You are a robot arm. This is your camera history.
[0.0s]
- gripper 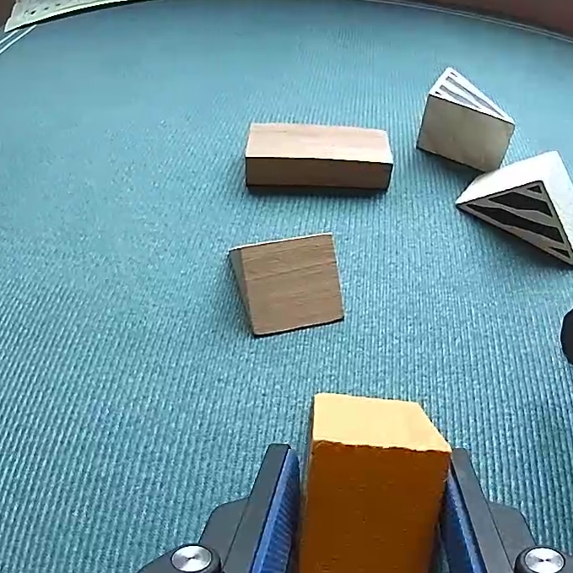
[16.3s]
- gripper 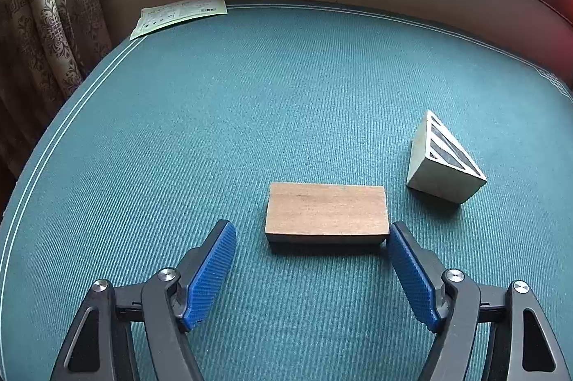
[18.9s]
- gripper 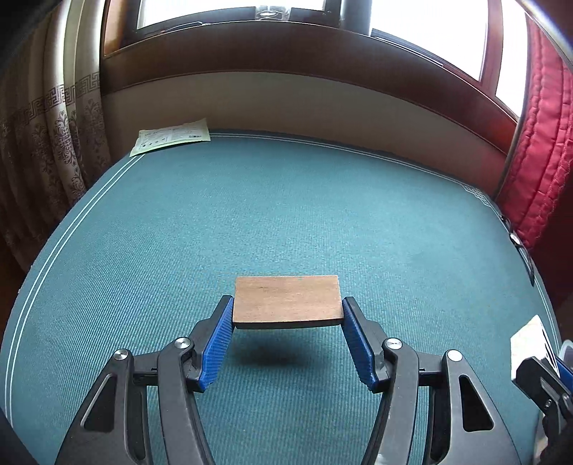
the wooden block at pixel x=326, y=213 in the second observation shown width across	30 mm.
